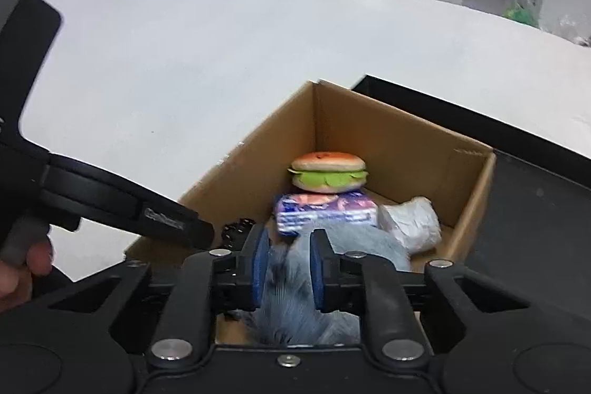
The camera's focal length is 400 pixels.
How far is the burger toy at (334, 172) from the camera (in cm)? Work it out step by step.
Real size ≈ 5.8 cm
Edges: (291, 172), (366, 172)
Size in pixels = 366 − 291 = 75 px
Depth = focal length × real size ÷ size in pixels = 400 × 5.8 ÷ 75 = 30.9 cm
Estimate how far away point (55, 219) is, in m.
0.143
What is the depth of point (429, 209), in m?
0.277
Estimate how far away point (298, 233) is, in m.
0.267
